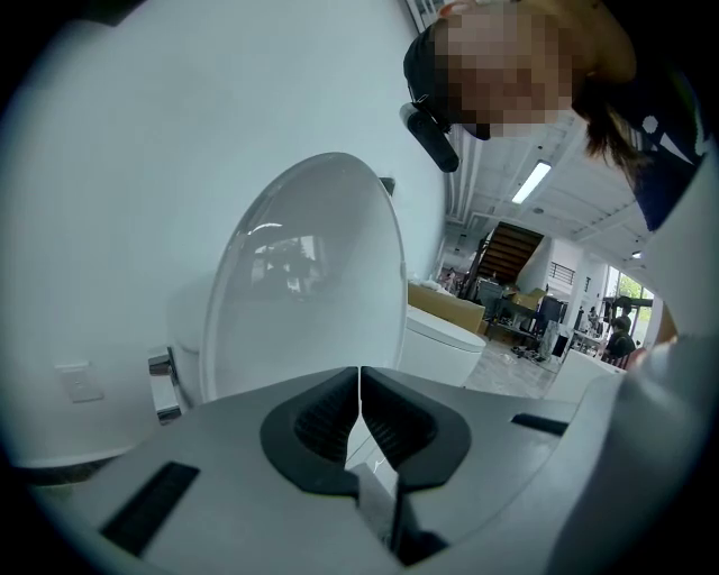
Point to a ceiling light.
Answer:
[534, 181]

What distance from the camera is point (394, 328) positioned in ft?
1.186

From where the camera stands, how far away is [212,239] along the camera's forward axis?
12.43 inches

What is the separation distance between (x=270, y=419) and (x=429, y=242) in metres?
2.904

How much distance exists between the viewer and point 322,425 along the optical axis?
0.219 ft

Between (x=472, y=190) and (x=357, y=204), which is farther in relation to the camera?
(x=472, y=190)

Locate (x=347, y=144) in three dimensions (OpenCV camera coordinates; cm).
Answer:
(-4.7, -56.8, 56.9)

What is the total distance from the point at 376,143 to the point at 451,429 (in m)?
1.033

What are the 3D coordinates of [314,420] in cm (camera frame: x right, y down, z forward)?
(-2.0, 6.0, 6.2)

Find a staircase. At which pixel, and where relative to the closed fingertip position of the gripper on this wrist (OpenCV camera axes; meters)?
(510, 249), offset (4.252, -1.042, 3.701)

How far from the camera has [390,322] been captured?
348mm

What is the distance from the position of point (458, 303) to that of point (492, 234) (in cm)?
430.6

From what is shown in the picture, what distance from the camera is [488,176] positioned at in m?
2.508

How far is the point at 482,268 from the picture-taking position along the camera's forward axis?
13.960ft

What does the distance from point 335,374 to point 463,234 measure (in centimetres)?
579.0

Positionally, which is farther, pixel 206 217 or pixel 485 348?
pixel 485 348

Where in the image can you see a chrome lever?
[163,384]

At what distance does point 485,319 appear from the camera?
3.296 meters

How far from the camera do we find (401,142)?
0.923 meters

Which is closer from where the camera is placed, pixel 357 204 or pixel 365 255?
pixel 357 204
